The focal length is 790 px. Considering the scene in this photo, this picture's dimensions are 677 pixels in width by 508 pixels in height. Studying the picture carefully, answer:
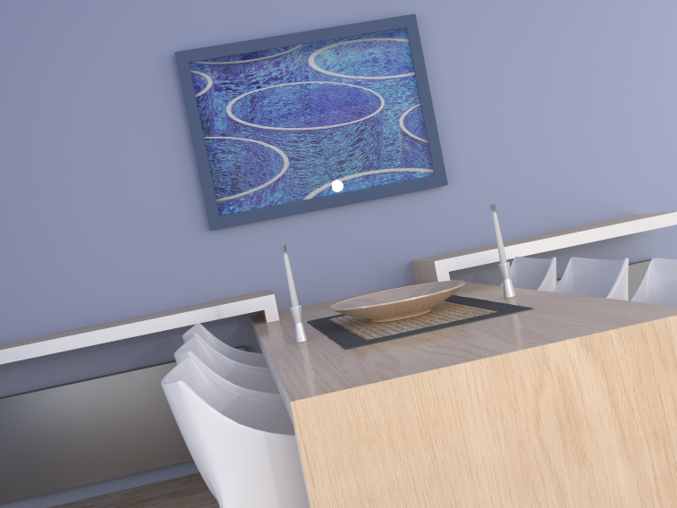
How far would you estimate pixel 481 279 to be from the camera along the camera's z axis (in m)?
4.24

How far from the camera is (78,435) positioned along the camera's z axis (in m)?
3.86

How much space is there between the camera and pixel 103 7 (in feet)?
13.0

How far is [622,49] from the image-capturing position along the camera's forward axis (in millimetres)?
4362

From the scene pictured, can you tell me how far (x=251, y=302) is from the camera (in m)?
3.60

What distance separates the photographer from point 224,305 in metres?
3.59

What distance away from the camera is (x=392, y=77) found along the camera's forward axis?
4.10 metres

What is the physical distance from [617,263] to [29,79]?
9.45ft

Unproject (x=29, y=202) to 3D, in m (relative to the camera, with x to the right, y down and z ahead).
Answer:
(-1.52, -0.25, 3.90)

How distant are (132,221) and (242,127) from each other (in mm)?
726

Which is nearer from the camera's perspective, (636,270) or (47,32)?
(47,32)

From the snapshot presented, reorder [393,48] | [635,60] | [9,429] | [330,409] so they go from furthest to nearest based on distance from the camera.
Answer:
[635,60] → [393,48] → [9,429] → [330,409]

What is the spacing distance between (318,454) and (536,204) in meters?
2.85

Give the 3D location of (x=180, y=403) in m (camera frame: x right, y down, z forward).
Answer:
(-0.38, 0.36, 1.91)

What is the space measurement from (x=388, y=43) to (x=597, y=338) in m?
2.61

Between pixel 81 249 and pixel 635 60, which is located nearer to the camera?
pixel 81 249

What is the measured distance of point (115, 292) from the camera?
3.96 metres

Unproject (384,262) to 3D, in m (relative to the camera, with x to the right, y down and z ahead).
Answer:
(0.24, 0.04, 4.16)

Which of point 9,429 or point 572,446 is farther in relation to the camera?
point 9,429

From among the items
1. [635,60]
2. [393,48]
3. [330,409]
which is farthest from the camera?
[635,60]

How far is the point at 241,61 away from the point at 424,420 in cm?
266

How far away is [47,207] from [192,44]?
1091mm

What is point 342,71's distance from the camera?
13.3 feet
